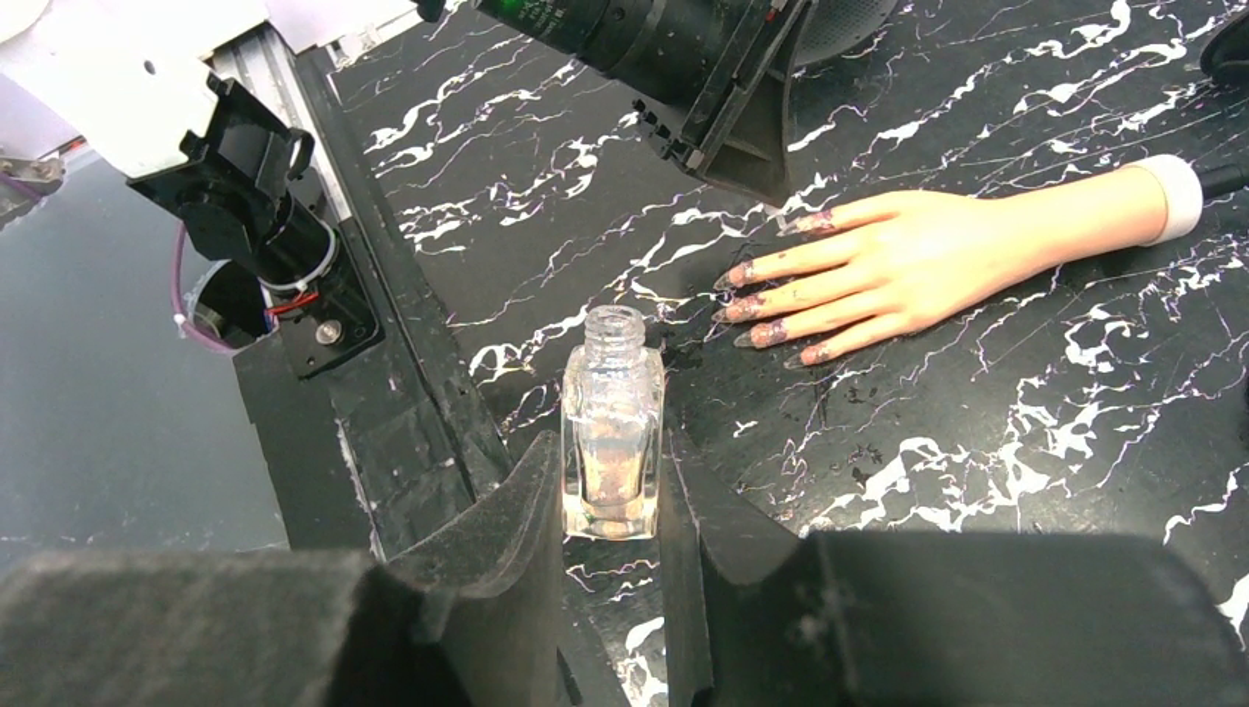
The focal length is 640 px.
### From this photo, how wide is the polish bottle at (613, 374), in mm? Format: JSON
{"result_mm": 19}

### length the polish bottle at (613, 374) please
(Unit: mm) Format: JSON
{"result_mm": 49}

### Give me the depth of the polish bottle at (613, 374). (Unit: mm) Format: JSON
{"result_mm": 127}

